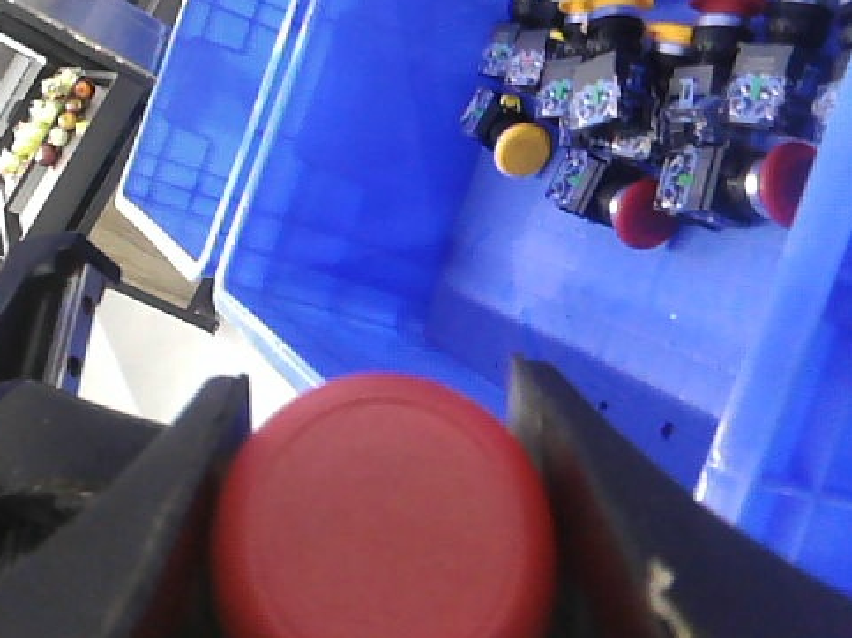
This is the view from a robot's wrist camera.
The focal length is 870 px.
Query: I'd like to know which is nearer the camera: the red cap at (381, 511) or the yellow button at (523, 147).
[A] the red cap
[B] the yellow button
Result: [A]
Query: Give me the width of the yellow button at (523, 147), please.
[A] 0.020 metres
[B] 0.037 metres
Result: [B]
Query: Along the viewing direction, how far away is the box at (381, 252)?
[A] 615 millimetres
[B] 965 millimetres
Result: [A]
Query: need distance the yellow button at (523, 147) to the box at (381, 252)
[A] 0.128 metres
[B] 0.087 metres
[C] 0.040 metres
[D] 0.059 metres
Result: [A]
